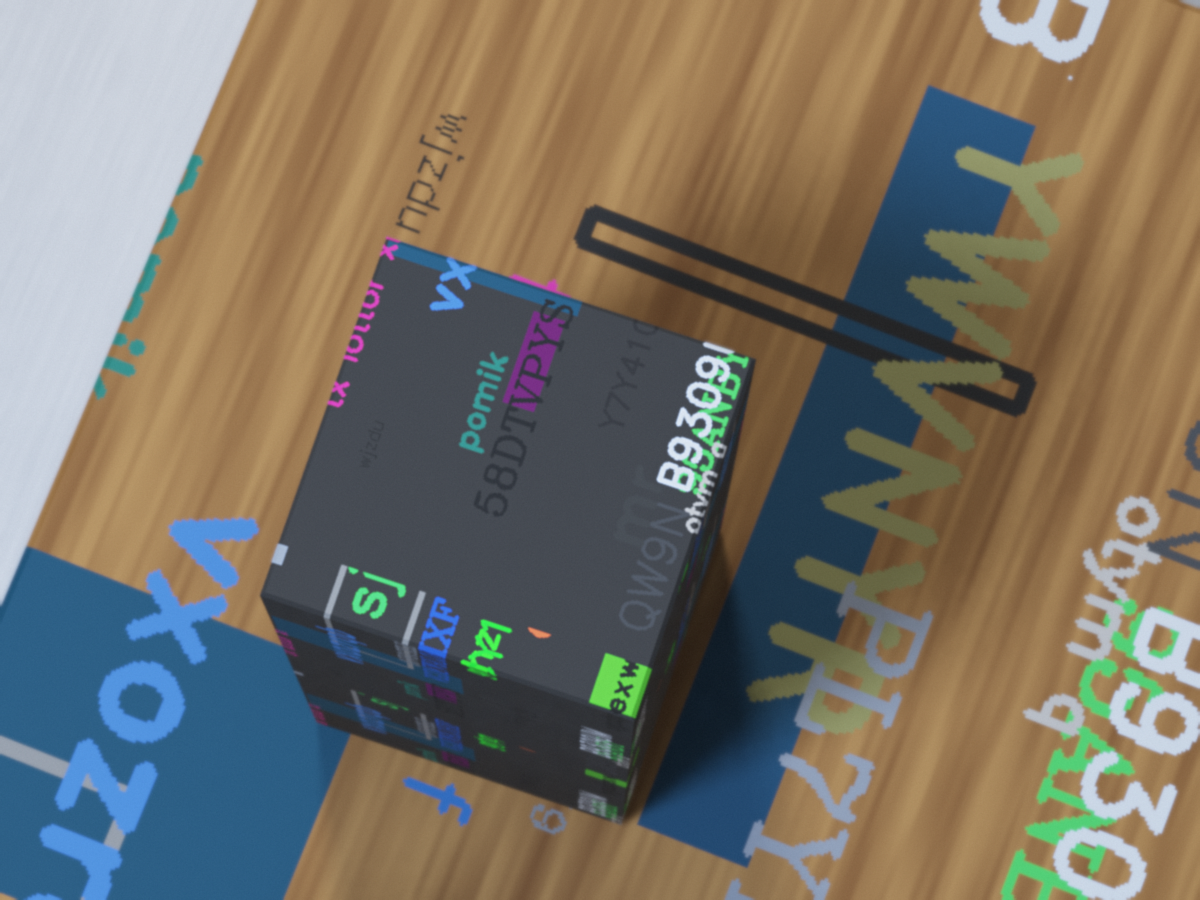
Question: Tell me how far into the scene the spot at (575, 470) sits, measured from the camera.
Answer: I'd estimate 0.83 m.

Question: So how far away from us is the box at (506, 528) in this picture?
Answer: Somewhere near 0.83 m.

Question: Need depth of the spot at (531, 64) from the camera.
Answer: The camera is 1.04 m from the spot at (531, 64).

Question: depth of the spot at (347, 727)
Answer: 1.00 m from the camera.

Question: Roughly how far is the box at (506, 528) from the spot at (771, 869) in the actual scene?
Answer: I'd say 0.21 m.

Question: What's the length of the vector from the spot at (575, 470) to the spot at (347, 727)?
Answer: Looks like 0.19 m.

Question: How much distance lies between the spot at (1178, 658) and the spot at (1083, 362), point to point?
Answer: Roughly 0.07 m.

